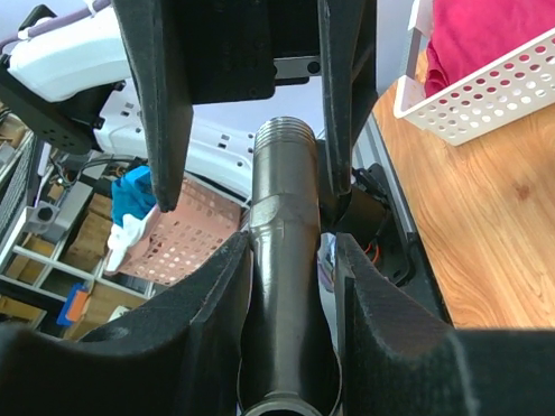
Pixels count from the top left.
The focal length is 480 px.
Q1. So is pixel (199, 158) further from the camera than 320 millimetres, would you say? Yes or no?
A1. yes

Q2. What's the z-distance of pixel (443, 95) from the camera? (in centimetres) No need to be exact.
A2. It's 44 centimetres away.

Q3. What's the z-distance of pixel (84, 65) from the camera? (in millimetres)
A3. I'd estimate 398 millimetres.

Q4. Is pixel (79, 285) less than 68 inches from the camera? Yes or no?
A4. no

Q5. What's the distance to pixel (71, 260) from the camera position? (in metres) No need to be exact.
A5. It's roughly 4.25 metres from the lens.

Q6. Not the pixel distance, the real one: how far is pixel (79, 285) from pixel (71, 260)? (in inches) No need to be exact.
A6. Around 9 inches, point to point.

